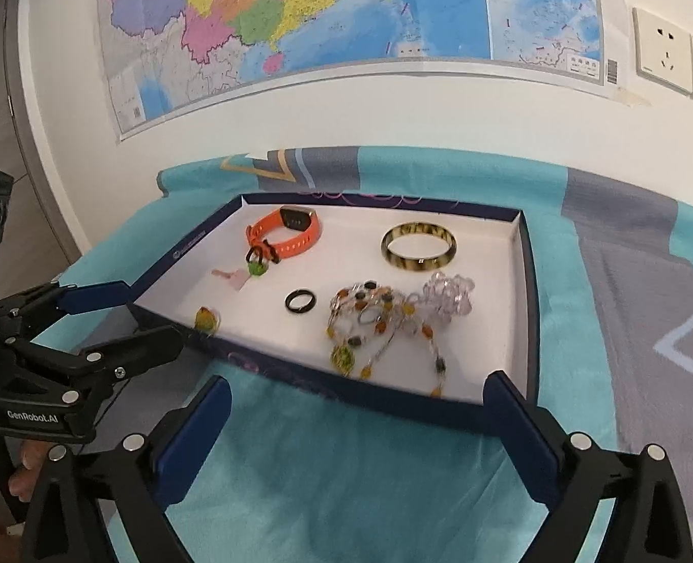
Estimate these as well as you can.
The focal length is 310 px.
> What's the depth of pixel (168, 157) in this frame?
About 53.4 cm.
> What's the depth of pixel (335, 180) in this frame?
About 40.1 cm.
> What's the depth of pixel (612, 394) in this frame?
About 12.3 cm.
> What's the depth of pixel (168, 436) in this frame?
About 6.8 cm.
